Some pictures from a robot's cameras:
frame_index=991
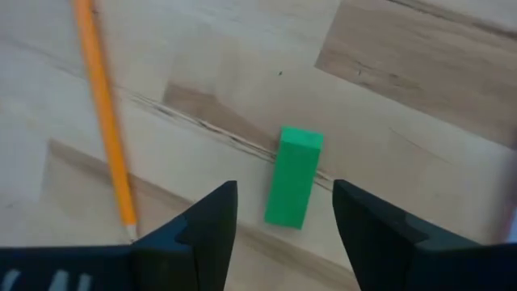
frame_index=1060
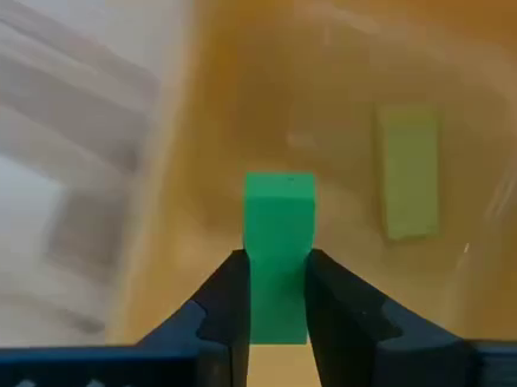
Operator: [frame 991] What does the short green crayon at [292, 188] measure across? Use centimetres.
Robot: Probably around 2 centimetres.
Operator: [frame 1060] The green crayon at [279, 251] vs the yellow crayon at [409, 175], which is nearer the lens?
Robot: Going with the green crayon.
